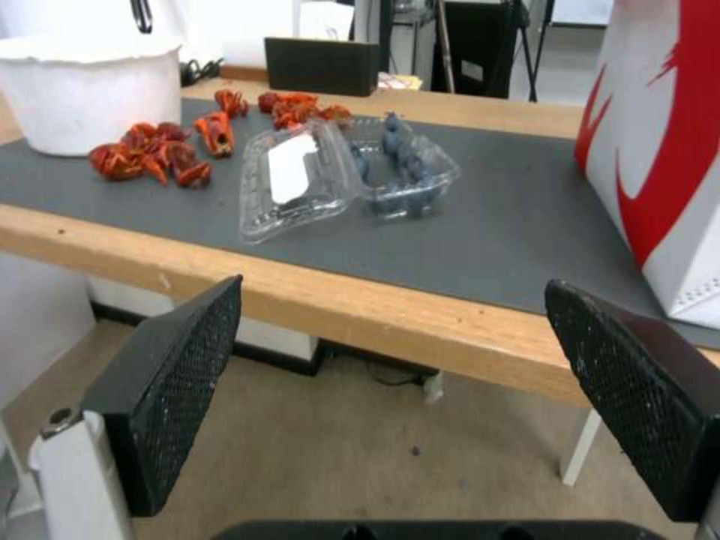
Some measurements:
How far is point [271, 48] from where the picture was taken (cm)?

75.2 centimetres

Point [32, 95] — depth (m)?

0.413 metres

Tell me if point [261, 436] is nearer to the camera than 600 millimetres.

no

